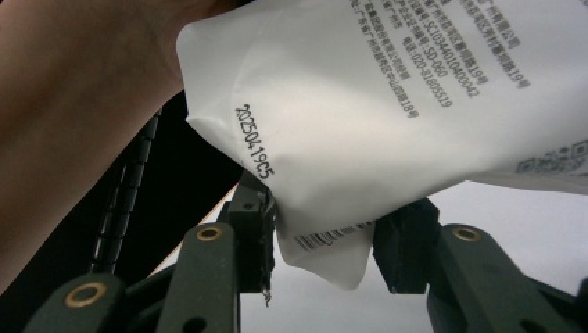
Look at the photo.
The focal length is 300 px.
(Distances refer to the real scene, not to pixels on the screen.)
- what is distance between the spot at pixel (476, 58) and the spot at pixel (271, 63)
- approximately 54 millimeters
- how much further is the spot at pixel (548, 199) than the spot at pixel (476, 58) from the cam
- approximately 116 millimeters
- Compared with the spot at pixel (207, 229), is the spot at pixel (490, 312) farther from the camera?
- no
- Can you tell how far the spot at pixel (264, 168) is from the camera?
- approximately 76 millimeters
